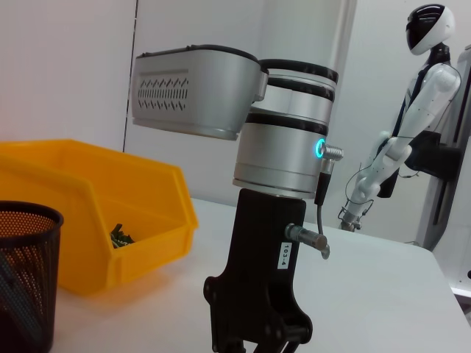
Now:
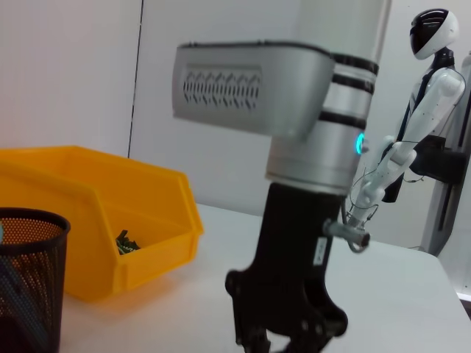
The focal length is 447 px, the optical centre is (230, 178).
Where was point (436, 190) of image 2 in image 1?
[431, 185]
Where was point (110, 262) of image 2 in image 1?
[104, 255]
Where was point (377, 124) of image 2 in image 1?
[372, 120]
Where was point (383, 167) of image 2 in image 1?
[378, 162]
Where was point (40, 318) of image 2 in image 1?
[33, 312]
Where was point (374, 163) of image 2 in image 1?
[369, 159]
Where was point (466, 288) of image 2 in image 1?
[460, 283]
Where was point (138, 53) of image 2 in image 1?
[133, 46]
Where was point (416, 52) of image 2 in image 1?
[412, 48]
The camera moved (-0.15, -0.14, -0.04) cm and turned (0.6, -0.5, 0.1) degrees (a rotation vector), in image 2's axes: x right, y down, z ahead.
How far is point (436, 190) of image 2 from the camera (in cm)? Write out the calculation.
Same point in image 1: (431, 185)
Lens distortion: small
With the camera's turn undone = (431, 185) rotated by (-0.6, 0.5, -0.1) degrees = (436, 189)
Disparity in y = 189 - 190 = -1 px, too small to triangulate
Depth by eye ≈ 216.1 cm
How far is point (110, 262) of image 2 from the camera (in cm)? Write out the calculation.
Same point in image 1: (104, 255)
Lens distortion: small
With the camera's turn undone = (104, 255) rotated by (-0.6, 0.5, -0.1) degrees = (108, 260)
Disparity in x = 108 - 110 = -2 px, too small to triangulate
Depth by eye ≈ 40.7 cm
